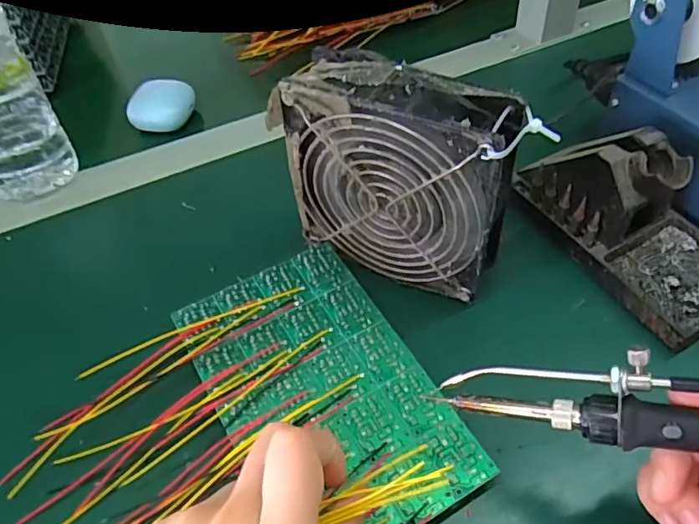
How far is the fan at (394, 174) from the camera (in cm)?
31.2
